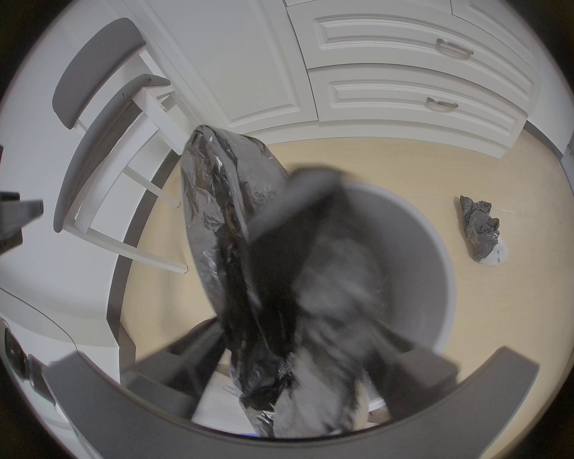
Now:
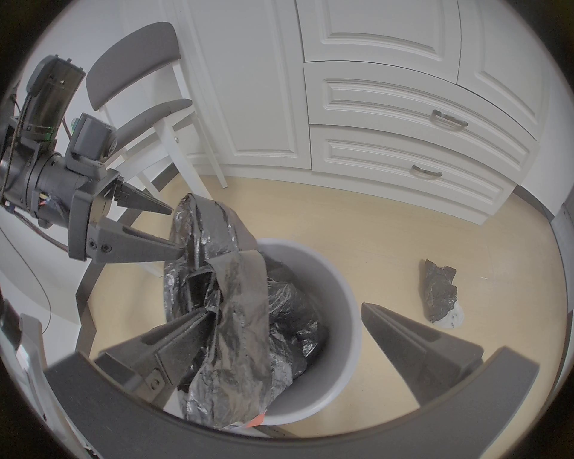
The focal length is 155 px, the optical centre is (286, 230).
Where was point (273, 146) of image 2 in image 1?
[270, 104]
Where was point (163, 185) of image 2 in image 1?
[164, 180]
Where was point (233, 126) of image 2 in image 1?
[221, 95]
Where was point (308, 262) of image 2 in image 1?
[364, 204]
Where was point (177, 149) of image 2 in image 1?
[166, 118]
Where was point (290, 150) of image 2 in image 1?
[290, 104]
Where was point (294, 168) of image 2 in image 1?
[298, 123]
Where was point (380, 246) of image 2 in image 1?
[411, 187]
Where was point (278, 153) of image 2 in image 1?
[277, 110]
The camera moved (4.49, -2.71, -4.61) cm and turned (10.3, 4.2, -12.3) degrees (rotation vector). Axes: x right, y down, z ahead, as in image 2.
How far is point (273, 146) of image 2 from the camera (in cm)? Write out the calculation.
Same point in image 1: (270, 104)
Lens distortion: too large to triangulate
Depth by eye ≈ 54.6 cm
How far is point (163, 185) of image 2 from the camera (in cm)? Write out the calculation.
Same point in image 1: (164, 180)
Lens distortion: too large to triangulate
Depth by eye ≈ 89.0 cm
